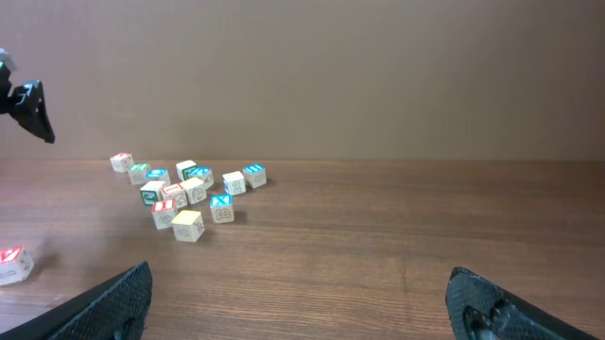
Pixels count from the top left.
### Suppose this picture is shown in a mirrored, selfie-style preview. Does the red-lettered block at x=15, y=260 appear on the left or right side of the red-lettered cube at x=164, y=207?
Right

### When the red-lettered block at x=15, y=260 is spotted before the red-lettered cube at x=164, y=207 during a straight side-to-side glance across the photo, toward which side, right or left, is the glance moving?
Right

